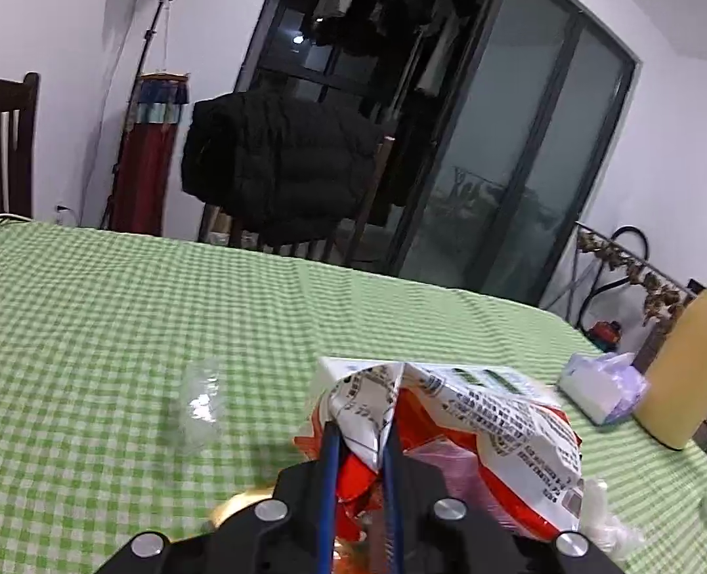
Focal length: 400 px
**Question:** What depth does the camera see the surface at (439, 11) at?
(a) 12.40 metres (b) 7.19 metres (c) 4.16 metres (d) 2.41 metres
**Answer:** (d) 2.41 metres

**Question:** Is the distance from the camera to the surface at (127, 281) smaller than the distance from the camera to the surface at (428, 275)?
(a) No (b) Yes
**Answer:** (b) Yes

**Question:** what is distance between the surface at (475, 112) and the surface at (439, 11)
(a) 0.56 metres (b) 1.15 metres
**Answer:** (b) 1.15 metres

**Question:** From where the camera stands, is the surface at (548, 418) or the surface at (173, 29) closer?
(a) the surface at (548, 418) (b) the surface at (173, 29)
**Answer:** (a) the surface at (548, 418)

**Question:** Say the depth of the surface at (475, 112).
(a) 2.90 metres (b) 2.00 metres
**Answer:** (b) 2.00 metres

**Question:** For this image, determine the depth of the surface at (586, 438).
(a) 0.19 metres (b) 0.41 metres (c) 0.04 metres (d) 0.09 metres
**Answer:** (b) 0.41 metres

